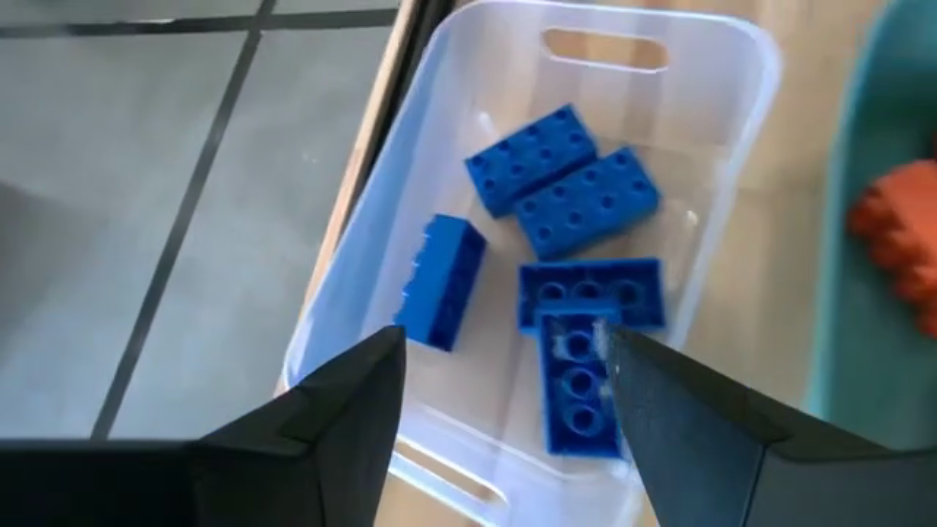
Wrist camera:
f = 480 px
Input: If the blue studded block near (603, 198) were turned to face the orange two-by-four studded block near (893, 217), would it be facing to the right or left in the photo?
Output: right
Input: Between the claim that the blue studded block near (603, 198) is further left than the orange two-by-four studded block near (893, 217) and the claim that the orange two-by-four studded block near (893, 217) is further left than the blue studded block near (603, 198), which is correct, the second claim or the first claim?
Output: the first claim
